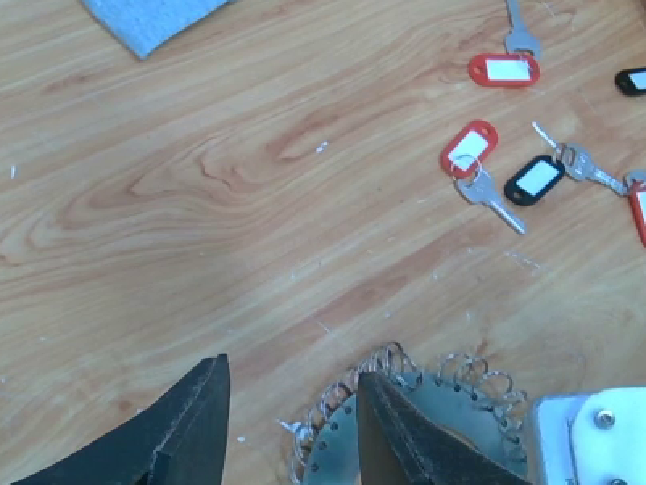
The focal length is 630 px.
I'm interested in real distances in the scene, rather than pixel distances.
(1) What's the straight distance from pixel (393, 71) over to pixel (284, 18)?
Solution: It comes to 0.074 metres.
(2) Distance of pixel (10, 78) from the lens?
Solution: I'd say 0.324 metres.
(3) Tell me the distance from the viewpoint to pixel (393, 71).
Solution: Maybe 0.402 metres.
